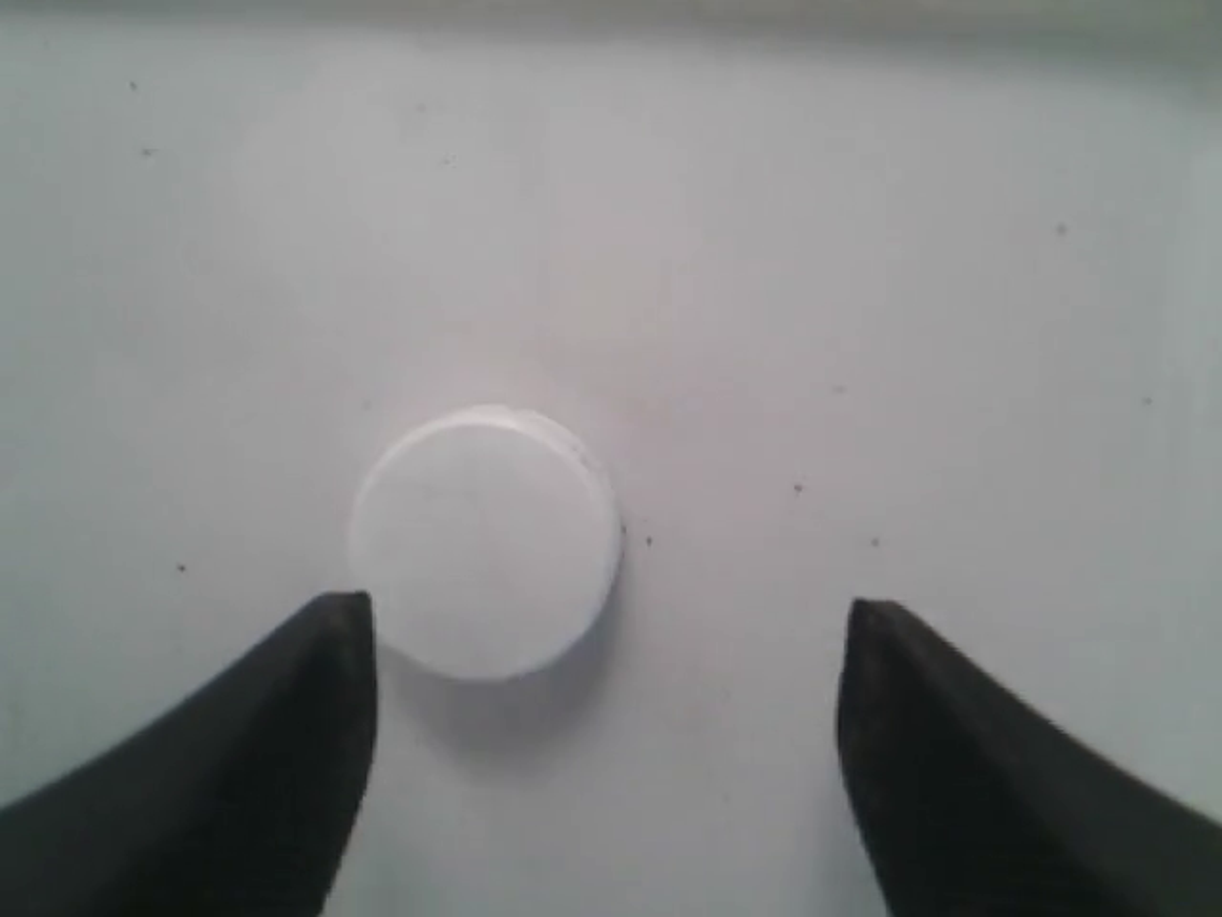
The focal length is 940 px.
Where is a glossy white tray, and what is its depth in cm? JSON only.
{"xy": [919, 287], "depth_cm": 15.3}
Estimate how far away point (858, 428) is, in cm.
15.5
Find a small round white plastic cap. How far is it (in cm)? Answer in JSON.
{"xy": [489, 539], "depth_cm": 15.2}
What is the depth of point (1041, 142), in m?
0.15
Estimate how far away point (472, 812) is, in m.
0.16
